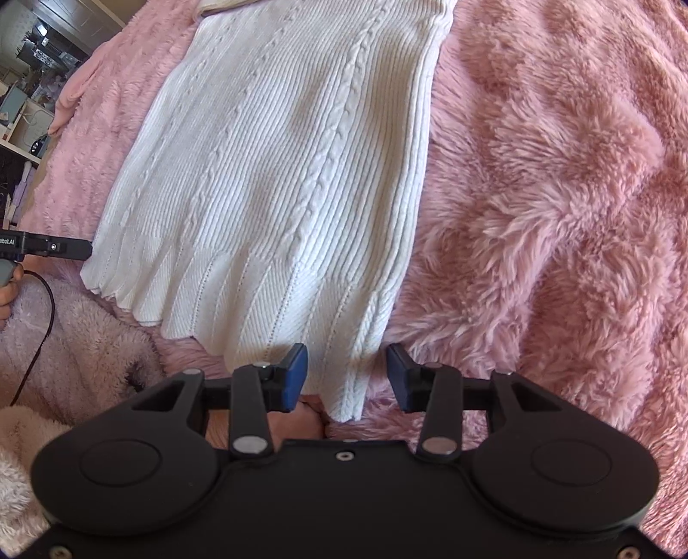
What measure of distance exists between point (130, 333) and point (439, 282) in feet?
0.77

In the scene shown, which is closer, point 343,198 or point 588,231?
point 588,231

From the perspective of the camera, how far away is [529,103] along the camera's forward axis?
0.15 meters

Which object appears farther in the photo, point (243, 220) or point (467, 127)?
point (243, 220)

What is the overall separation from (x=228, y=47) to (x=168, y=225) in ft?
0.67

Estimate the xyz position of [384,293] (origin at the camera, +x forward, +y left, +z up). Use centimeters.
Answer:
(16.2, -2.0, -0.8)

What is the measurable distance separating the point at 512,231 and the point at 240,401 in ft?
0.46

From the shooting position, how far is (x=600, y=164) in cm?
12.8

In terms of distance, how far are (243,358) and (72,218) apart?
0.34 m

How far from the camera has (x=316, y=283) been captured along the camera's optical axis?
6.92 inches

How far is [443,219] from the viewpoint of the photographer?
162 millimetres

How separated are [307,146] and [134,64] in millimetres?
414

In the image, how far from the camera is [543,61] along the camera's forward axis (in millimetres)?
151

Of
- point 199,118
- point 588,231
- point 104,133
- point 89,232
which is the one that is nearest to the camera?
point 588,231

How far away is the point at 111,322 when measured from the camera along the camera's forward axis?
0.732 feet

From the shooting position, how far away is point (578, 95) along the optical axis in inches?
5.50

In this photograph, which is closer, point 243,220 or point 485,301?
point 485,301

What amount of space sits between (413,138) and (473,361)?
0.411 feet

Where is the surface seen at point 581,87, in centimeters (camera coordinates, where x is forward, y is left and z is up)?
(13.9, -15.5, 12.5)

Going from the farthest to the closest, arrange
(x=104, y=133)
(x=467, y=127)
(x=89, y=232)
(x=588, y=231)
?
(x=104, y=133), (x=89, y=232), (x=467, y=127), (x=588, y=231)

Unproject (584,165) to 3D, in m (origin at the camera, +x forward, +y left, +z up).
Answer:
(0.134, -0.133, 0.063)

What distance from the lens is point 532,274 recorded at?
0.13 m

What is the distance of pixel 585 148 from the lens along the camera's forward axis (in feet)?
0.44
